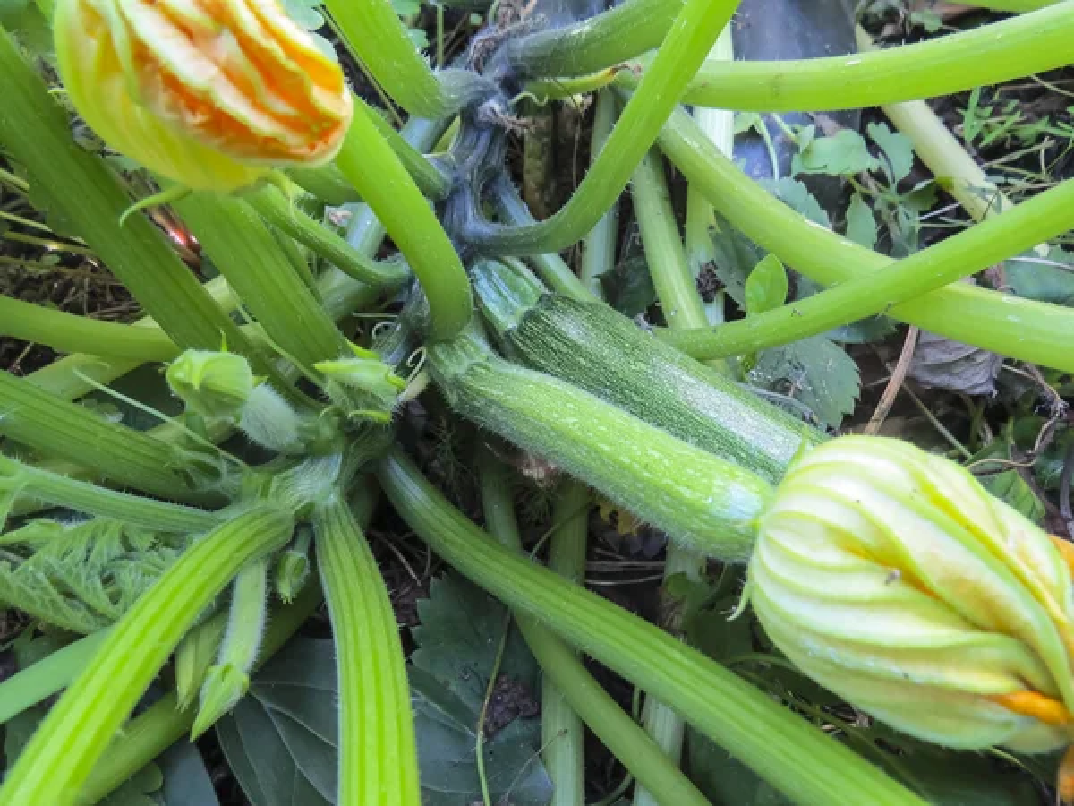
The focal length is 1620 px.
Prompt: How wide is the flower bud @ 212,382, so I know how far to open the claw? Use cm. A rough figure will do.
Response: 3 cm

Prompt: Depth check: which is nearer the camera, the green leaf @ 811,377 or the flower bud @ 212,382?
A. the green leaf
B. the flower bud
Response: B. the flower bud

Prompt: Could you estimate how far the green zucchini fruit @ 638,371 is from the camera?
A. 65 cm
B. 94 cm
Response: A. 65 cm

Prompt: The green zucchini fruit @ 638,371 and the green leaf @ 811,377: distance?
A. 12 cm
B. 17 cm
Response: A. 12 cm

